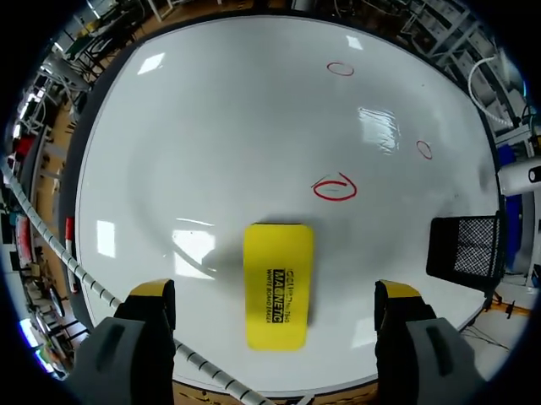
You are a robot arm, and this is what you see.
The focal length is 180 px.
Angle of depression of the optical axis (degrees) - 84 deg
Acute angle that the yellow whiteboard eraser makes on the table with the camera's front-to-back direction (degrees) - 4 deg
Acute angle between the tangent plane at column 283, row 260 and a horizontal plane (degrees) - 1 deg
